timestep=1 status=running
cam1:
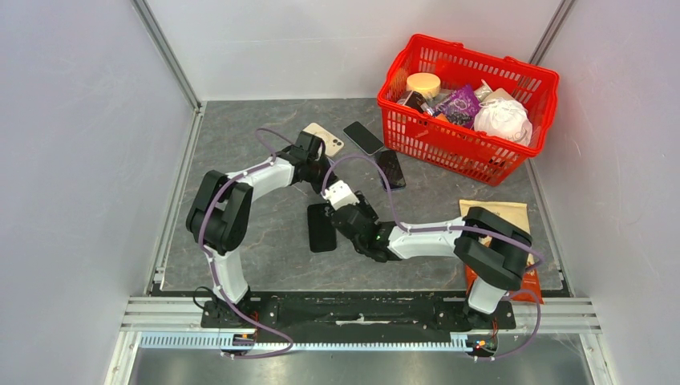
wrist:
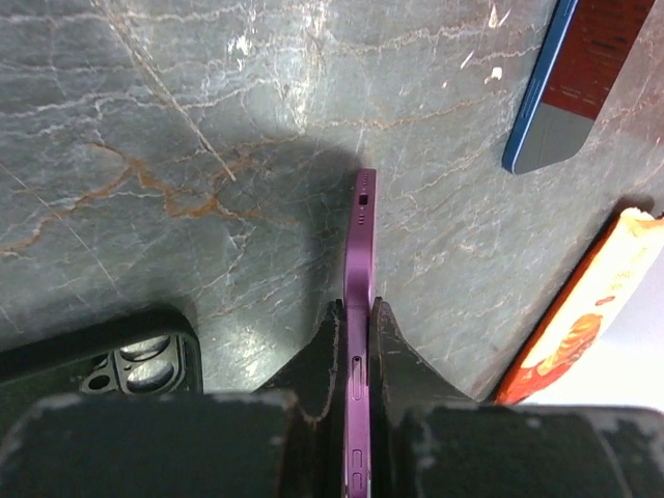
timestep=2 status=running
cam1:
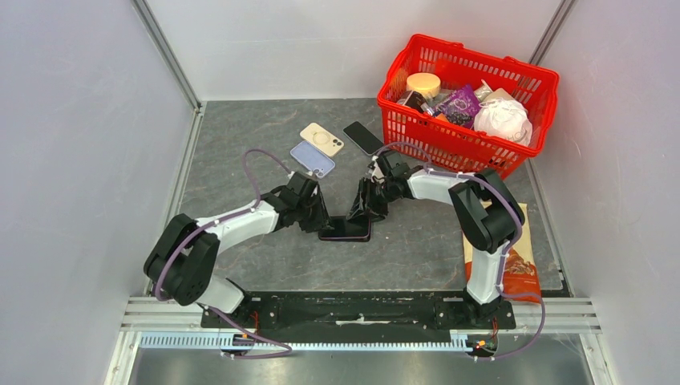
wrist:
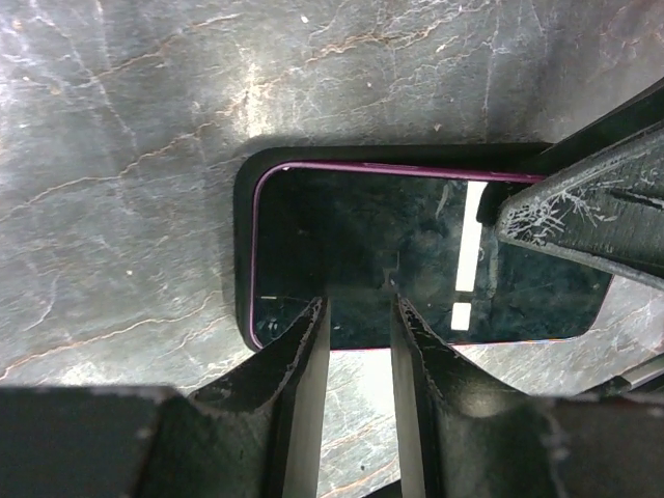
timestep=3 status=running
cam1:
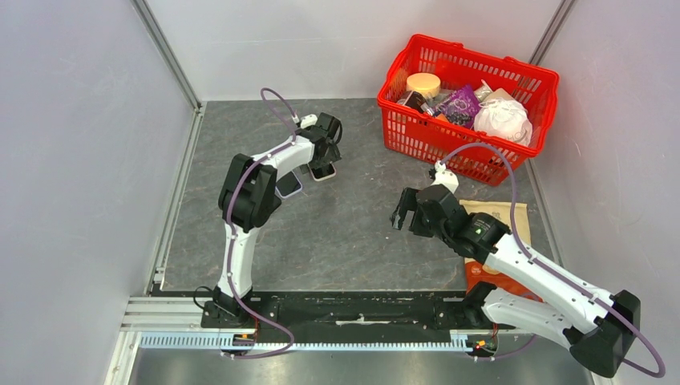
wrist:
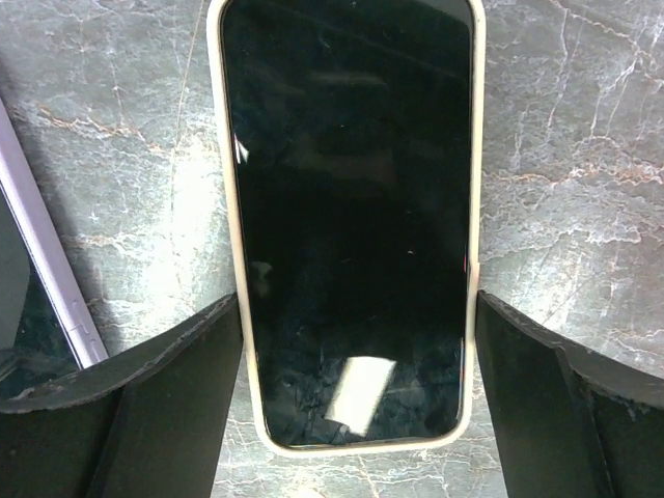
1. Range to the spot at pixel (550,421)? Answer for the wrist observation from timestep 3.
about 8.6 centimeters
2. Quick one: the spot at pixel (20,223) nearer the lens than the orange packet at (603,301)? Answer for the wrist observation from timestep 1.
yep
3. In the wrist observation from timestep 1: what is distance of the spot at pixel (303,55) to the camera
about 13.3 centimeters
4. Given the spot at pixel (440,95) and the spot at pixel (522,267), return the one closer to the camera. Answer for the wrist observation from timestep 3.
the spot at pixel (440,95)
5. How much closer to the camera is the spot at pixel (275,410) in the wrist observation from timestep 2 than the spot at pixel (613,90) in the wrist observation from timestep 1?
19.9 centimeters
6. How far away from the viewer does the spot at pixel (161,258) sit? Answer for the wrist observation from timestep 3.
about 15.0 centimeters
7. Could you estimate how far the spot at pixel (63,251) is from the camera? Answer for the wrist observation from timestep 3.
about 14.9 centimeters
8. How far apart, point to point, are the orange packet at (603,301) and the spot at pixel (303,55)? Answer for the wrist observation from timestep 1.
about 48.5 centimeters
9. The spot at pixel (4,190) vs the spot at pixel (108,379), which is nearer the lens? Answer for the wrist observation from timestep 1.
the spot at pixel (4,190)
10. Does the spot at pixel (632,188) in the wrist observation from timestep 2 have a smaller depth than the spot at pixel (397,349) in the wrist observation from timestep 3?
yep
